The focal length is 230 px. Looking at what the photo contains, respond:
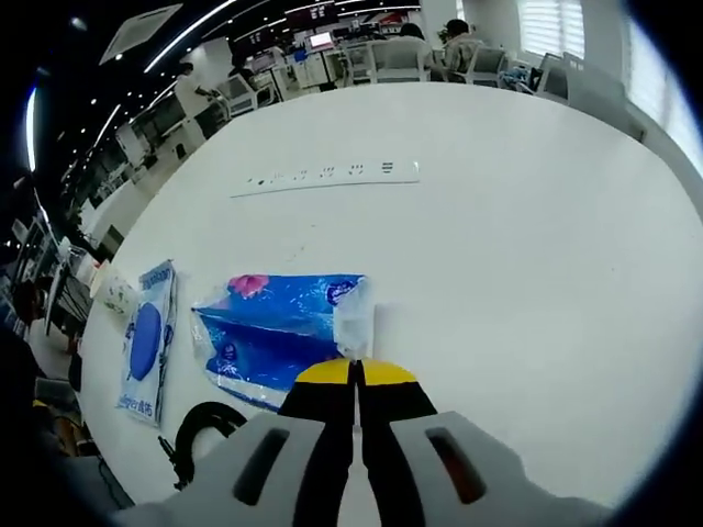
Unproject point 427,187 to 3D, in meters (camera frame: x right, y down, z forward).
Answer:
(0.085, -0.084, 0.253)

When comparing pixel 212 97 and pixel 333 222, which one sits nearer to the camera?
pixel 333 222

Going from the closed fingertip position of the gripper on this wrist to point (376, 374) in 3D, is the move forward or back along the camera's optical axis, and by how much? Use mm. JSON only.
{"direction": "back", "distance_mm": 38}

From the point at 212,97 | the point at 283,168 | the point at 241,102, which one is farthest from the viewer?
the point at 212,97

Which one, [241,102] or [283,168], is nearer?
[283,168]

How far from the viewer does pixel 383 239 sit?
0.219 meters

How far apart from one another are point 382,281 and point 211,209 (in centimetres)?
32.2

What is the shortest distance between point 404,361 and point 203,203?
0.418 m

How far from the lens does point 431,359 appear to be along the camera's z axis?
147 millimetres

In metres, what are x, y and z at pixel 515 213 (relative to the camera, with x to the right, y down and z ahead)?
(0.174, -0.050, 0.205)

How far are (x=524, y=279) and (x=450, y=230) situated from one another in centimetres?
8.6

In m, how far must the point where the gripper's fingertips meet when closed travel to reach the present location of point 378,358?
0.033

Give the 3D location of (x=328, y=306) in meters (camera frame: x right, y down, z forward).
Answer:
(-0.015, 0.027, 0.129)

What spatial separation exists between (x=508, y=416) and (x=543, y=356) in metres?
0.054

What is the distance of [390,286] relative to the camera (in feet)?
0.620

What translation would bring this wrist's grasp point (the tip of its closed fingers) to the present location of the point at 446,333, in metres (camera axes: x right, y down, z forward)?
(0.055, -0.001, 0.028)

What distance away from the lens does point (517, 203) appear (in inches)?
8.38

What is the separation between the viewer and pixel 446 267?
188mm

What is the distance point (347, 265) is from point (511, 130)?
1.356 feet

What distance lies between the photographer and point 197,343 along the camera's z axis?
15.6 centimetres

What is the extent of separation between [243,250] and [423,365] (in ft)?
0.740

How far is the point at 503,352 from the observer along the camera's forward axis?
0.442 feet

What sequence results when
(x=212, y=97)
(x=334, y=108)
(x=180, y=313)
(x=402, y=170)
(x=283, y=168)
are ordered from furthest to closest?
(x=212, y=97) > (x=334, y=108) > (x=283, y=168) > (x=402, y=170) > (x=180, y=313)

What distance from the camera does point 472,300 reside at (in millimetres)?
165

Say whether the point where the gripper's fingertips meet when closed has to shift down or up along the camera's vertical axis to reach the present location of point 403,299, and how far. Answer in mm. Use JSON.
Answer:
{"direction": "up", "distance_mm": 24}

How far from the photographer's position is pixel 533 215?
0.199 metres

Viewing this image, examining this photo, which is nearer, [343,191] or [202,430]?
[202,430]
